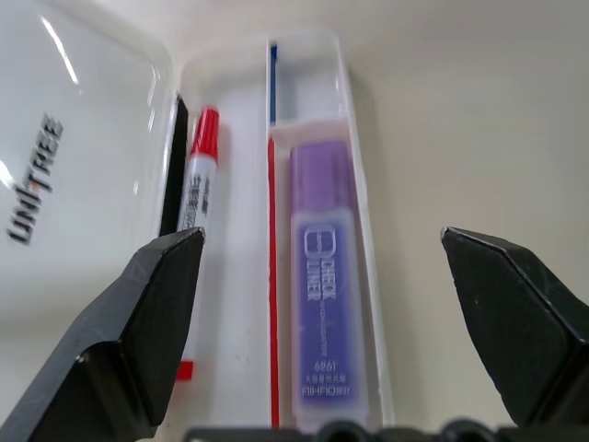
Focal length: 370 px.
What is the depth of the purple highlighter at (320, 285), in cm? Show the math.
True span ≈ 2.4 cm
Edges: (292, 287), (358, 284)
Span in the image = √((358 − 292)² + (287 − 284)²) = 66 px
Distance = focal length × true span ÷ span in the image = 370 × 2.4 ÷ 66 = 13.5 cm
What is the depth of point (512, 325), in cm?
7.3
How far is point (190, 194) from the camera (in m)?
0.163
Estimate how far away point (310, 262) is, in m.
0.137
